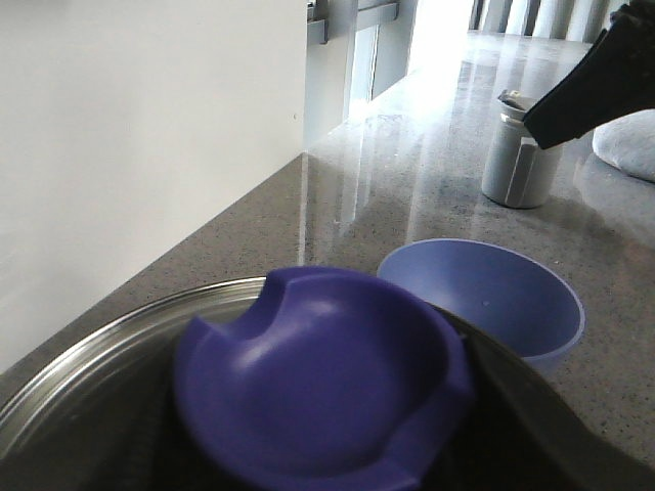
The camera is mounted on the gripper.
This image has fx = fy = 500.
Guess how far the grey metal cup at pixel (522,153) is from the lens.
The depth is 621 mm.
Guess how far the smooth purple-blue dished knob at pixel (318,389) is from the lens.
The depth is 103 mm.
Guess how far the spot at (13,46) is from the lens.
The depth is 314 mm.
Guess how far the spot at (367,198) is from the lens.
The depth is 647 mm.
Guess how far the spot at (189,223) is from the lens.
The depth is 535 mm.
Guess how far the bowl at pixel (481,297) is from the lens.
The depth is 446 mm.
